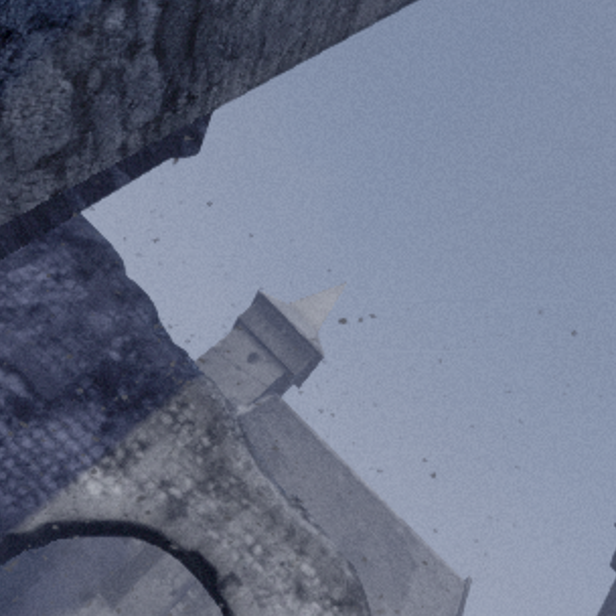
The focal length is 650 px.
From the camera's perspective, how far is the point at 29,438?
7.18 meters

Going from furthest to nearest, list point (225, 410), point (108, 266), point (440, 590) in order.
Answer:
1. point (440, 590)
2. point (108, 266)
3. point (225, 410)

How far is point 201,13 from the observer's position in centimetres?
205

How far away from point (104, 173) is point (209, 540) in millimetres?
3740

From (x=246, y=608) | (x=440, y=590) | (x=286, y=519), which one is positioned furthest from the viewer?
(x=440, y=590)

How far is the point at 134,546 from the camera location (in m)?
24.1

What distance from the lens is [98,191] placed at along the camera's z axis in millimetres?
5724

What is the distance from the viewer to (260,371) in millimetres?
30432

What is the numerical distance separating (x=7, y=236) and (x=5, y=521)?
2929mm

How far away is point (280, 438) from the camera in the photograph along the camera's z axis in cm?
2977

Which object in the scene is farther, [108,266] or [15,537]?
[108,266]

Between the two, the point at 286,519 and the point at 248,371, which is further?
the point at 248,371

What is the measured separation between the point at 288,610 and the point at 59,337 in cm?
378

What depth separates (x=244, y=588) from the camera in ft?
22.3

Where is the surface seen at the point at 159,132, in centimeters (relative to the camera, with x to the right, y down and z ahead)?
(-53, -66, 245)

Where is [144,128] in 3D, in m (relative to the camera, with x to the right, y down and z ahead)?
(-0.56, -0.65, 2.36)

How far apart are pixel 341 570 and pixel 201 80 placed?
5898mm

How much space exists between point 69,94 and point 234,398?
28.1 metres

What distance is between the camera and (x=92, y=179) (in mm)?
5657

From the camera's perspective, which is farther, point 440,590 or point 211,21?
point 440,590

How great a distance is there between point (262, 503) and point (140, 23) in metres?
6.04

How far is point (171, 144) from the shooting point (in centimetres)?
601

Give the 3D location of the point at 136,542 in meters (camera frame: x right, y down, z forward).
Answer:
(-5.53, 7.80, 24.16)
